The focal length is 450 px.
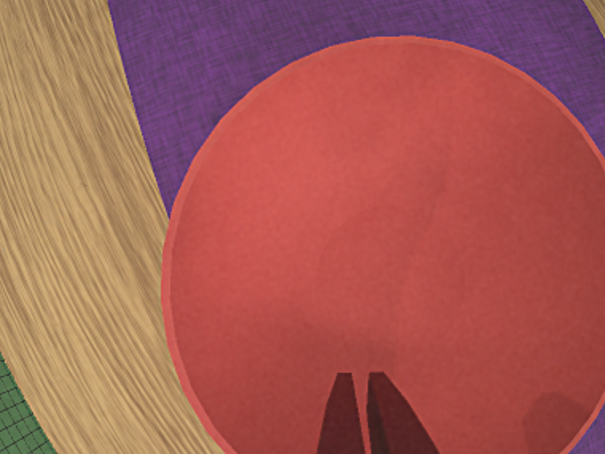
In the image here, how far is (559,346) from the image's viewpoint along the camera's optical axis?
0.521 feet

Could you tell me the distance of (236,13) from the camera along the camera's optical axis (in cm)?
20.6

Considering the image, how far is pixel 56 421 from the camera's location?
18.1 cm

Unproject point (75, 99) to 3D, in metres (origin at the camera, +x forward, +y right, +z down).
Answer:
(0.199, -0.114, -0.065)

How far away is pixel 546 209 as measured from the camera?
0.169 m

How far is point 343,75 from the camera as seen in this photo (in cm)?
15.3

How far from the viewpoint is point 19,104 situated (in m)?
0.198

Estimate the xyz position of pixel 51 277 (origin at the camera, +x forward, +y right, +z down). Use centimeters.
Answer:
(18.9, -12.0, 2.3)

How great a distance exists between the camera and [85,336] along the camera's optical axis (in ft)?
0.612

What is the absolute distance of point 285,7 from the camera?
0.207 m
